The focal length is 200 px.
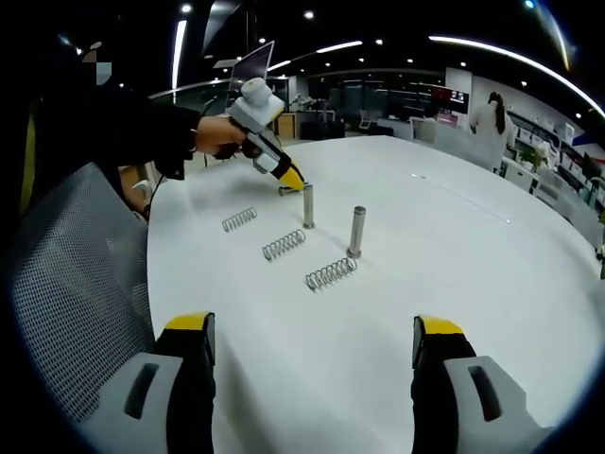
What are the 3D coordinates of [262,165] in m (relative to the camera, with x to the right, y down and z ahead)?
(-0.074, -0.103, 0.296)

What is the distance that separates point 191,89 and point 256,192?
6.055 metres

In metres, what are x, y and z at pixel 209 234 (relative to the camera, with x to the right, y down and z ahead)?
(-0.143, 0.005, 0.260)

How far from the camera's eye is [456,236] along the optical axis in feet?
0.793

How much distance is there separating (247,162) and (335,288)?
50.2 cm

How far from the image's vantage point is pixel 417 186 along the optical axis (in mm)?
393

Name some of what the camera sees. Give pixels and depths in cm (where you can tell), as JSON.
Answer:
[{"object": "springs", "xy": [283, 245], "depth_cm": 23.8}, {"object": "grey mesh chair", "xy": [66, 313]}, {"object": "upright pins", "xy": [308, 206], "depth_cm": 24.9}]

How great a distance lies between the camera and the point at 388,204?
0.321 metres

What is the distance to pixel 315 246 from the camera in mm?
236

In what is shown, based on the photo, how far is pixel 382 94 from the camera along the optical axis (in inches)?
149.92

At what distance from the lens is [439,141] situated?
3.297 feet

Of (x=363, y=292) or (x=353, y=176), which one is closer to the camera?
(x=363, y=292)

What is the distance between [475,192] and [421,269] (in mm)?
404

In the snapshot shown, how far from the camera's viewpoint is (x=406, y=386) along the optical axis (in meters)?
0.100

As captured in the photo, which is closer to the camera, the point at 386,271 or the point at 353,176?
the point at 386,271

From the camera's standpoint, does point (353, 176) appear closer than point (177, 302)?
No

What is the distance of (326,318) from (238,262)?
0.117 metres

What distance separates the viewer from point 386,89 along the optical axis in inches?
146.49
